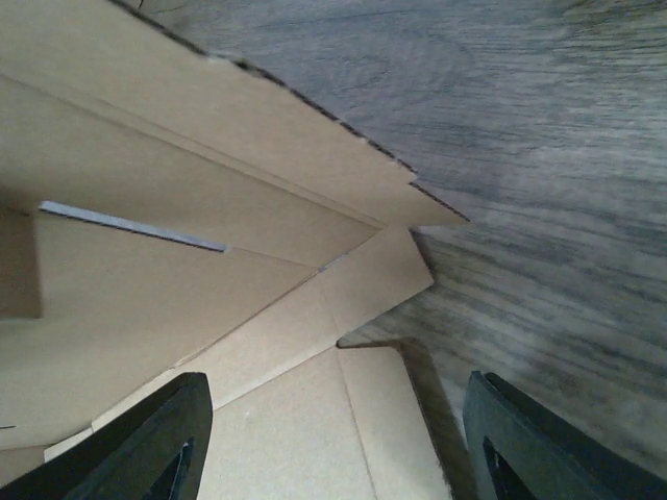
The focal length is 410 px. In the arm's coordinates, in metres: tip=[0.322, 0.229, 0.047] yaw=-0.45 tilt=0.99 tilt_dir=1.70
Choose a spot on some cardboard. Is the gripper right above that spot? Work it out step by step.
Cardboard: at (19, 276)
Where the gripper would land: (416, 395)
Offset right in the picture ≈ -0.036 m
Offset up in the picture ≈ 0.022 m
Picture right, in the arm's axes = (cos(yaw), sin(yaw)) = (cos(-0.45), sin(-0.45)) = (0.900, -0.435)
Picture up, in the arm's axes = (-sin(yaw), cos(yaw)) = (0.435, 0.900)
Move = offset right × picture right + offset up × picture up = -0.036 × (0.900, -0.435) + 0.022 × (0.435, 0.900) = (-0.023, 0.035) m
Target = tip + move = (0.322, 0.229) + (-0.023, 0.035) = (0.299, 0.264) m
Distance to move = √((-0.023)² + 0.035²) = 0.042 m
Lined up (within 0.02 m)? 0.042 ≥ 0.02, so no
